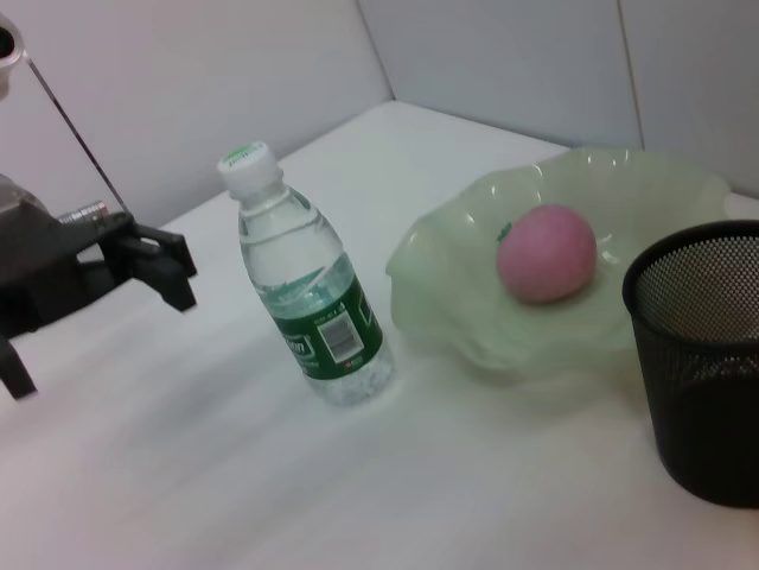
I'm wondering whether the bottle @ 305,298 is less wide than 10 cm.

Yes

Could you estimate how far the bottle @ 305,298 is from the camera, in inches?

That's 16.5 in.

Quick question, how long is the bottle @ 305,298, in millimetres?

179 mm, roughly.

